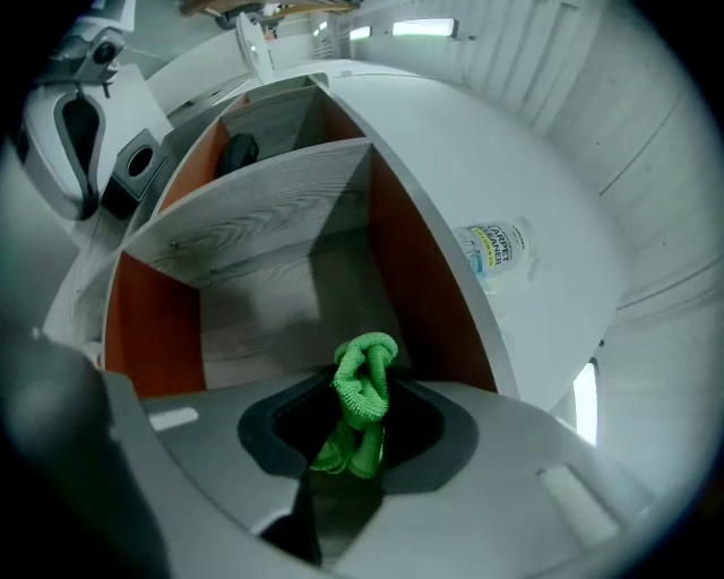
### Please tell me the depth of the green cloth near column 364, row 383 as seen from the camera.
3.3 in

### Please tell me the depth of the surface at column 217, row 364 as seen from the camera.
6.8 in

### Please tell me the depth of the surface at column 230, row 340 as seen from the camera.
7.2 in

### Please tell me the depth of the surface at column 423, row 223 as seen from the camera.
3.2 in

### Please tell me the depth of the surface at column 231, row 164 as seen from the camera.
7.5 in

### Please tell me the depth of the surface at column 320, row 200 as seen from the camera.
5.8 in

